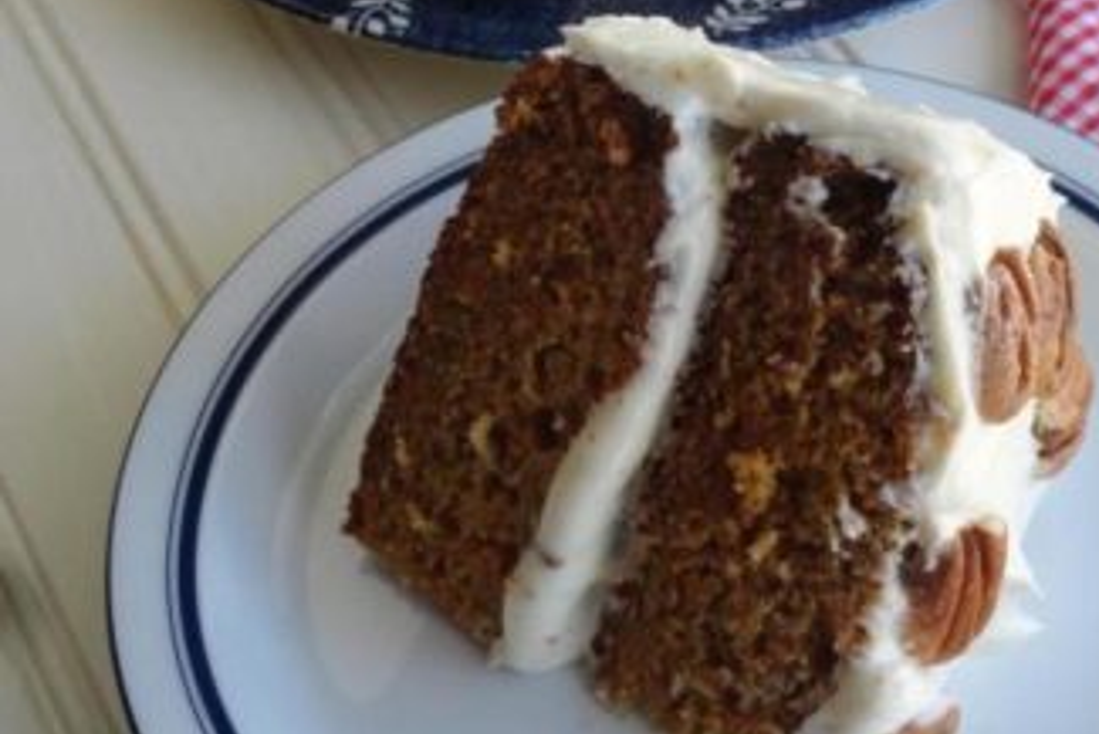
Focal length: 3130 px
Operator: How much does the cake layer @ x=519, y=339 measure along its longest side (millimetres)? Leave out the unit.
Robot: 86
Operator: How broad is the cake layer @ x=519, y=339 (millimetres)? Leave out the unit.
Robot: 36
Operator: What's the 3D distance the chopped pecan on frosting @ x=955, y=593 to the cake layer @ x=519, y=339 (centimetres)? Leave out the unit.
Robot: 8
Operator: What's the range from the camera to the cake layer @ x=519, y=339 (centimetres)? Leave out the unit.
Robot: 50
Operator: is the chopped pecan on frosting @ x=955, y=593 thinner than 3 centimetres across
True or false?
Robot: True
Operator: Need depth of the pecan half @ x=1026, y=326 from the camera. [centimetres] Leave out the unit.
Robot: 47
